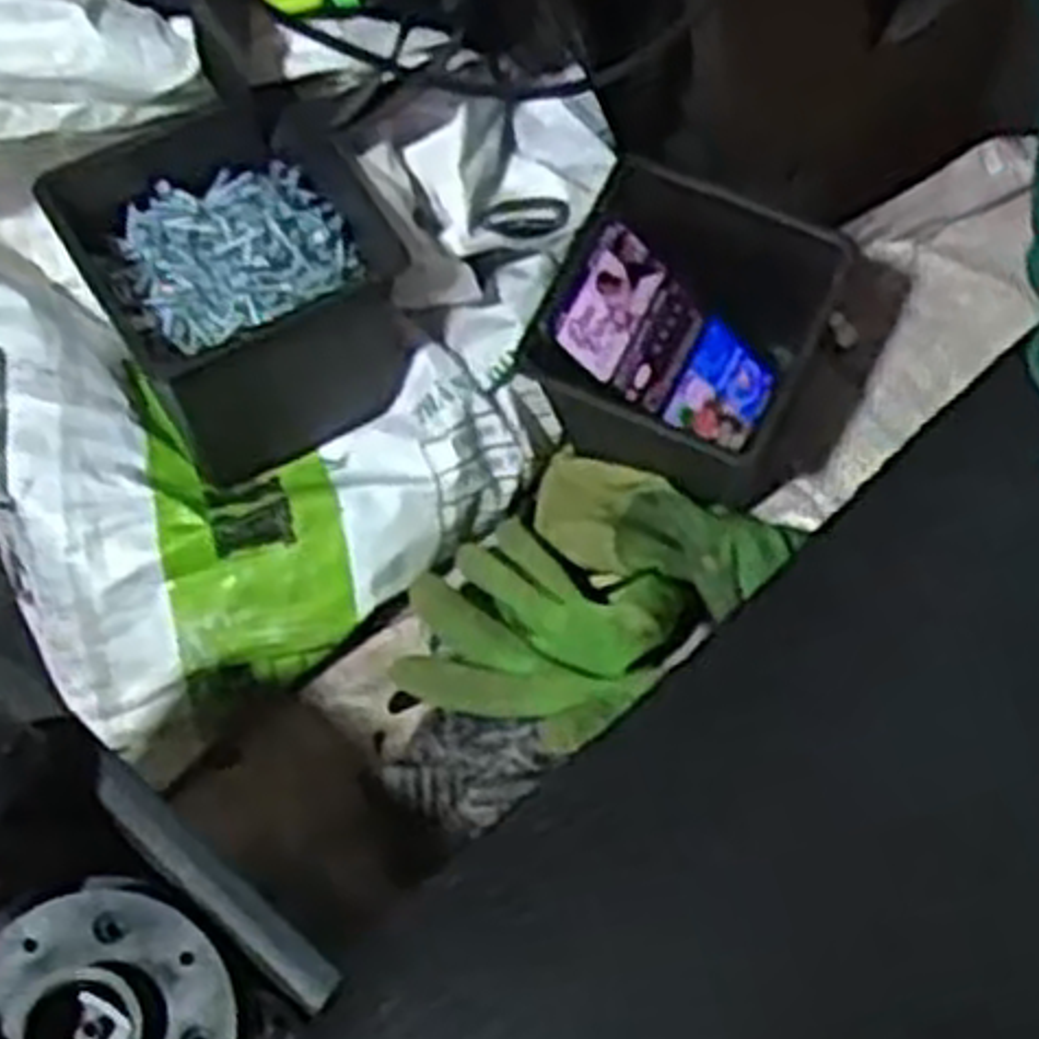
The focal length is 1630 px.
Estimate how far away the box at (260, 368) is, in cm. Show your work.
Edges: (161, 122), (339, 437)
True size: about 17.4 cm
Size in pixels = sqrt((339 - 161)^2 + (437 - 122)^2) = 362 px
Depth = focal length * true size / size in pixels = 1630 * 17.4 / 362 = 78.3 cm
